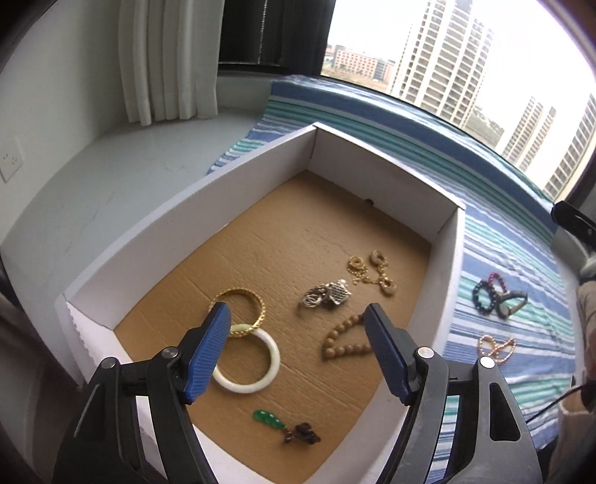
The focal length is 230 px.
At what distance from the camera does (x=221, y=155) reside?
45.4 cm

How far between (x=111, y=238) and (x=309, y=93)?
579mm

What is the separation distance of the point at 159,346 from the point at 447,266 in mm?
348

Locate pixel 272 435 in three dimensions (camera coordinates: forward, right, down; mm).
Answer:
(173, -24, 188)

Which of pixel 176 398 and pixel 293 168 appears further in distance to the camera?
pixel 293 168

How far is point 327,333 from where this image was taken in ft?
0.821

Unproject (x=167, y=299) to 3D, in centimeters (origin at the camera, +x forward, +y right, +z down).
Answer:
(24.2, -15.5, 6.4)

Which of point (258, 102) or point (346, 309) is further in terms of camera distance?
point (258, 102)

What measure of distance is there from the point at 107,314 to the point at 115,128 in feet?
2.311

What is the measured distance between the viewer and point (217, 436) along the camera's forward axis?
0.529ft

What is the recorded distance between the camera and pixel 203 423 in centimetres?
16.7

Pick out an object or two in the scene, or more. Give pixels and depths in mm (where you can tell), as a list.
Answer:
- rose-gold strand (497, 346)
- white box (373, 168): 366 mm
- white ledge (130, 168): 403 mm
- green pendant (268, 419): 182 mm
- gold chain (383, 280)
- curtain (168, 63)

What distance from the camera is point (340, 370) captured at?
0.225 meters

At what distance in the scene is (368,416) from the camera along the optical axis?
0.176 meters

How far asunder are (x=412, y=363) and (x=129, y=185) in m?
0.517

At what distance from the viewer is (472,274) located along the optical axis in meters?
0.343

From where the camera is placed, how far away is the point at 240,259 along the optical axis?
0.292m

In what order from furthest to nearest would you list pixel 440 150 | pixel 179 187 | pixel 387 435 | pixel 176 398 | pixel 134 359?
1. pixel 440 150
2. pixel 179 187
3. pixel 134 359
4. pixel 387 435
5. pixel 176 398
